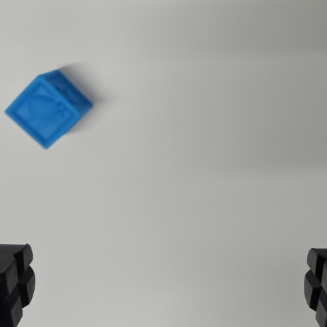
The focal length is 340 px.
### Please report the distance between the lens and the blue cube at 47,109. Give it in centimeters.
34.6 centimeters

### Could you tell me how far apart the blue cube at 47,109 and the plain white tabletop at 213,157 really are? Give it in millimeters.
188 millimeters

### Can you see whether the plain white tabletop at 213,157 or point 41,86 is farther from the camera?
the plain white tabletop at 213,157

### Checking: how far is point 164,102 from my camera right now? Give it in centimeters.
38.7 centimeters

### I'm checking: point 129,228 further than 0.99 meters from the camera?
nope

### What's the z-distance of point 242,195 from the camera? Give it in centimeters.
42.0 centimeters

